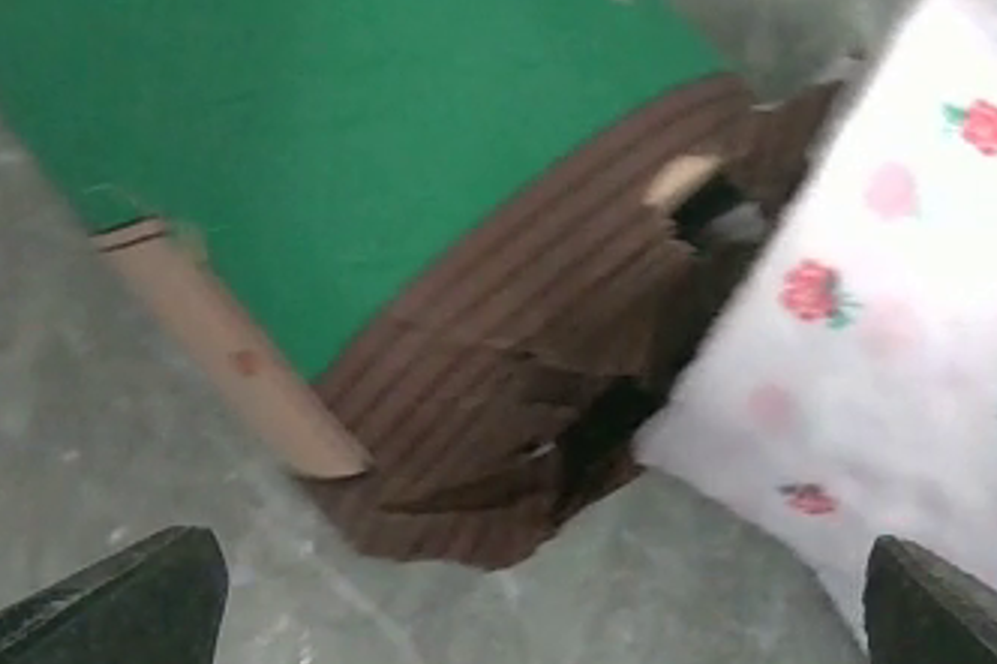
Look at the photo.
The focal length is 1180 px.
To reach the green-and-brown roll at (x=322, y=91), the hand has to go left.
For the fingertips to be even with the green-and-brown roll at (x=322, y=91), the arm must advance 7.9 cm.
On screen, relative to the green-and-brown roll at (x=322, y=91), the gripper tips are lower.
